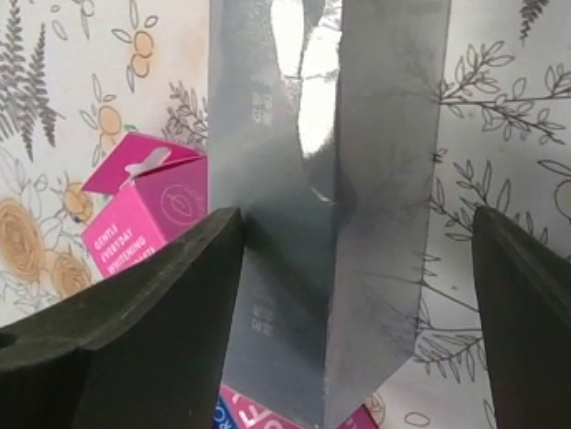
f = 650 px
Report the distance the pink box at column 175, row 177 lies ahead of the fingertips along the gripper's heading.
about 1.3 inches

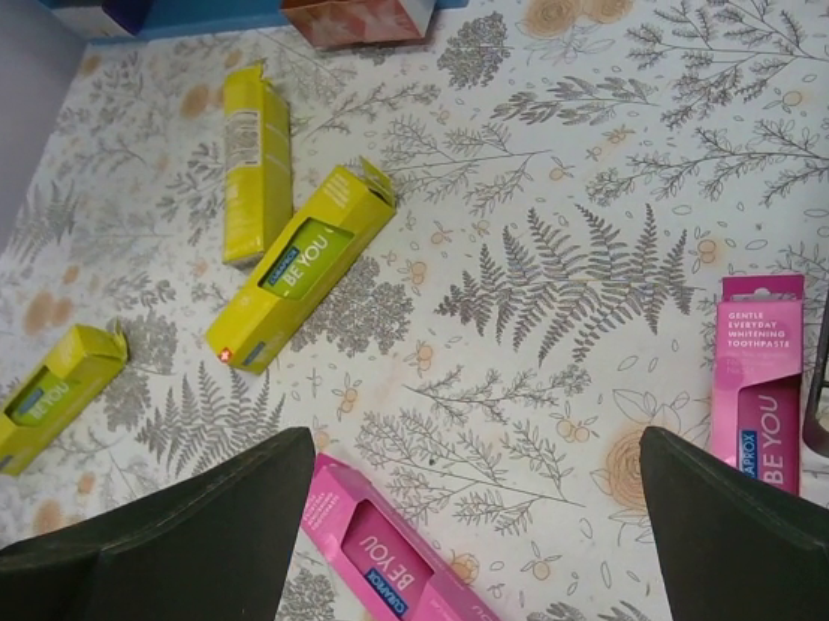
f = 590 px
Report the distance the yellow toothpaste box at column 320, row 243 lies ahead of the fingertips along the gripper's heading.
about 9.7 inches

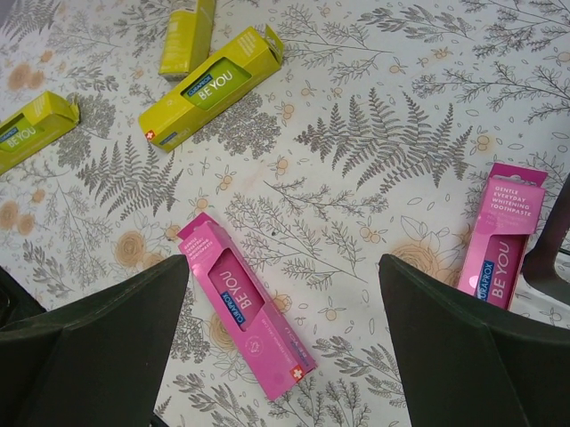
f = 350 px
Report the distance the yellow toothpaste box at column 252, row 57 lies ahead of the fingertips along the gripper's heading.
about 10.4 inches

